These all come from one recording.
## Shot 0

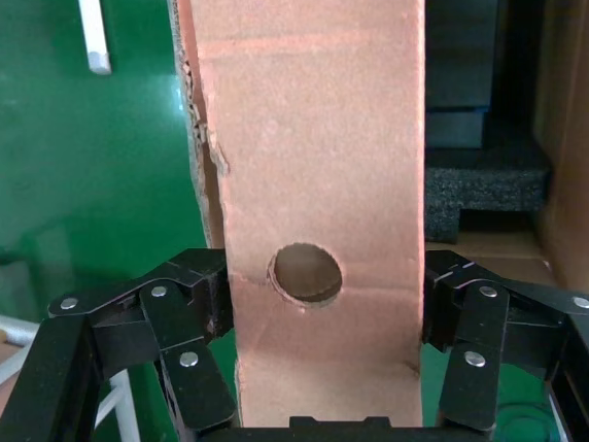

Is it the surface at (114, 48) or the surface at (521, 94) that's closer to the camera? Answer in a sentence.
Out of the surface at (114, 48) and the surface at (521, 94), closest to the camera is the surface at (521, 94).
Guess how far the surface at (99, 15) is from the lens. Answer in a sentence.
In camera coordinates, the surface at (99, 15) has a depth of 129cm.
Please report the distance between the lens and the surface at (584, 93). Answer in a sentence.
Along the camera's viewing axis, the surface at (584, 93) is 36cm out.
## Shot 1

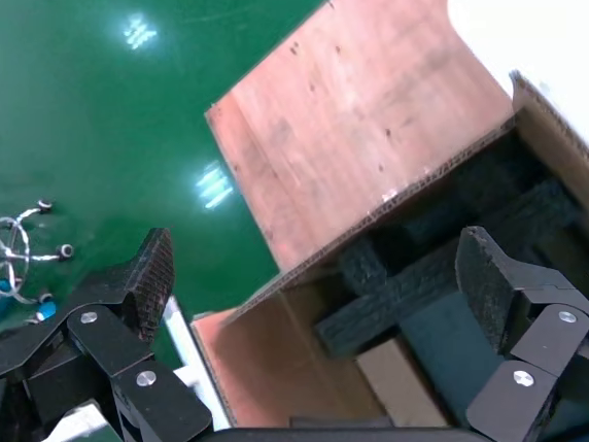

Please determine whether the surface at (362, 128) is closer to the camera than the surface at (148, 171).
yes
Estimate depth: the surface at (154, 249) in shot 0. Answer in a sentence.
The image puts the surface at (154, 249) in shot 0 at a depth of 157cm.
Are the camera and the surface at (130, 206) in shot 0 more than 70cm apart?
yes
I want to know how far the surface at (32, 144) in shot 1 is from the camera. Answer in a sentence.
The z-distance from the camera to the surface at (32, 144) in shot 1 is 100cm.
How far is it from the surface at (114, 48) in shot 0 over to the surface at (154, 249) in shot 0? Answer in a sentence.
The real-world distance between the surface at (114, 48) in shot 0 and the surface at (154, 249) in shot 0 is approximately 67cm.
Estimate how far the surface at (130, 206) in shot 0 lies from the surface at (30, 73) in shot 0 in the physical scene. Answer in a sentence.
distance from the surface at (30, 73) in shot 0 to the surface at (130, 206) in shot 0 is roughly 54cm
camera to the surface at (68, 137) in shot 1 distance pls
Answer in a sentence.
Relative to the camera, the surface at (68, 137) in shot 1 sits at a depth of 96cm.
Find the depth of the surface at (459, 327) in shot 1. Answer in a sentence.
Along the camera's viewing axis, the surface at (459, 327) in shot 1 is 50cm out.
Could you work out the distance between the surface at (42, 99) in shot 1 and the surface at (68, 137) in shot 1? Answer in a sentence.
The surface at (42, 99) in shot 1 and the surface at (68, 137) in shot 1 sit about 12cm from each other.
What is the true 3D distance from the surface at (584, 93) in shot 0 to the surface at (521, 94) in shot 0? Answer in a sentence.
Between the surface at (584, 93) in shot 0 and the surface at (521, 94) in shot 0, the distance is 22cm.
